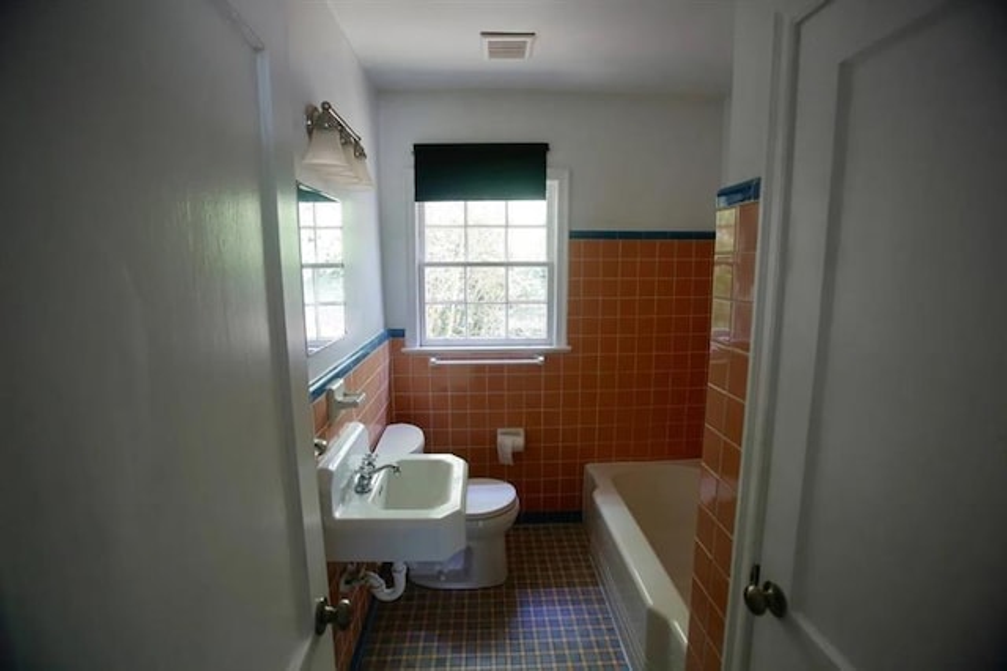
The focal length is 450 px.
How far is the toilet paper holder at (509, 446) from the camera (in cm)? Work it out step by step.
Edges: (511, 427), (511, 465)
True span ≈ 22.0 cm
Span in the image = 465 − 427 = 38 px
Depth = focal length × true span ÷ span in the image = 450 × 22.0 ÷ 38 = 260.5 cm
